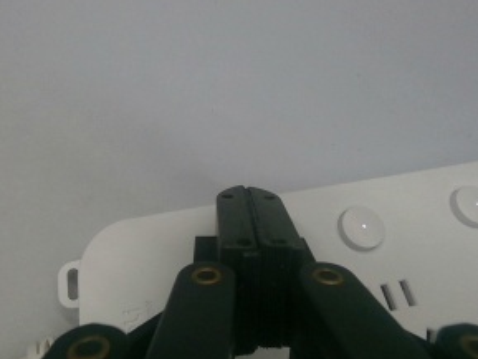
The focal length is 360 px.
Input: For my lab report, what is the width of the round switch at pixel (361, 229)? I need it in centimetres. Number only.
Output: 1.5
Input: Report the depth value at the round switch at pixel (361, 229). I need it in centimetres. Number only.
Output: 11.8
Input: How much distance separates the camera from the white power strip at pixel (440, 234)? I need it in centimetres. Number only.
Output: 12.1
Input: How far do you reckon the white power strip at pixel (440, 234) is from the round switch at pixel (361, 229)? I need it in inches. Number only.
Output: 1.1
